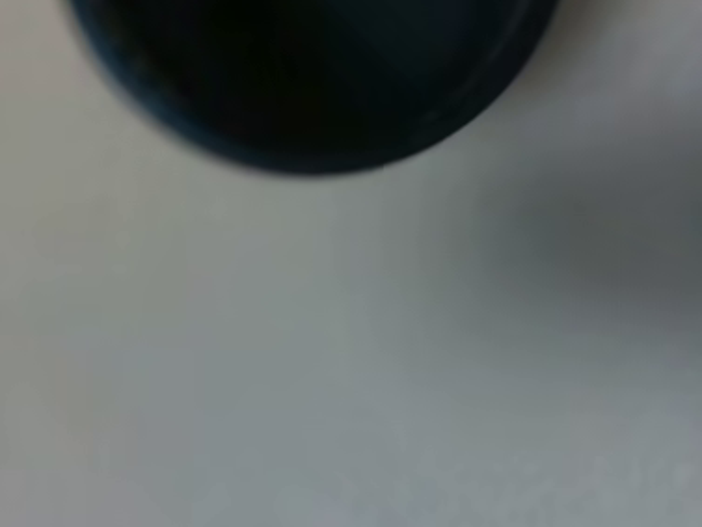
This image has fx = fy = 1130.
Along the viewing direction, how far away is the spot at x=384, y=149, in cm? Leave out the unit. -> 21.1
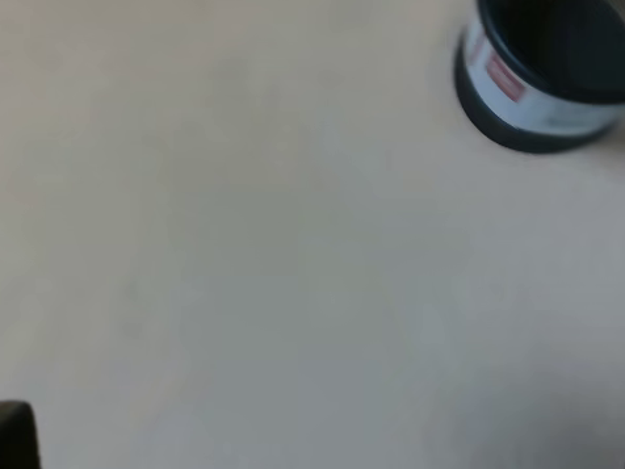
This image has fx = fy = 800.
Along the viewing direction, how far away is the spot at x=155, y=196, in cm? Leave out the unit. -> 38.3
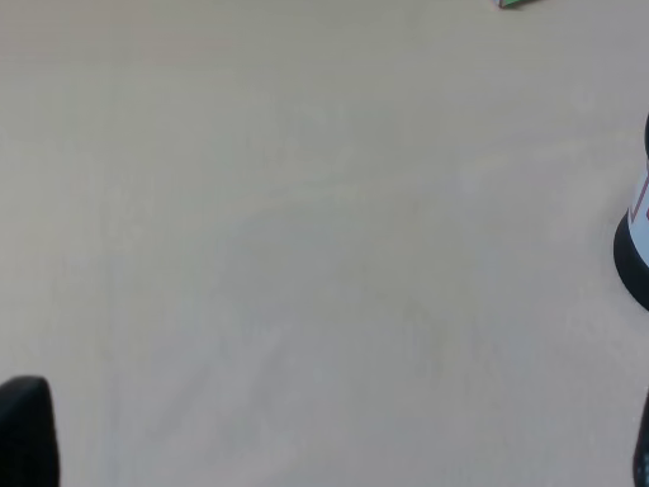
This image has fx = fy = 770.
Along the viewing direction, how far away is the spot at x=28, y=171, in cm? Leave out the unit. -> 48.0
